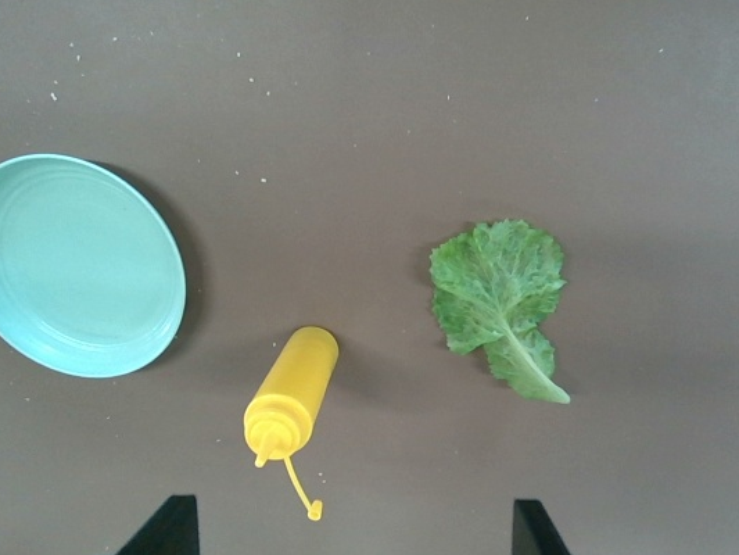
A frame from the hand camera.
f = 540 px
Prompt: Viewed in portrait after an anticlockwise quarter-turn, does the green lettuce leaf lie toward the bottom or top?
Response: top

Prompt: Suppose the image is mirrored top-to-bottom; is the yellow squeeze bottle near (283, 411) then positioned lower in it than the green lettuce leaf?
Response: no

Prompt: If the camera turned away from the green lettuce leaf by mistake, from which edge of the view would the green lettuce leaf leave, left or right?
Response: right

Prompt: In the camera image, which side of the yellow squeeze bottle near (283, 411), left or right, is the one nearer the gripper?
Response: right

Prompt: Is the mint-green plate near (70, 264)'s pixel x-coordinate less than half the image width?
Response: yes

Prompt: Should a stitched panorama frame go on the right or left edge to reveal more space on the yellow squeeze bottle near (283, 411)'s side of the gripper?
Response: left

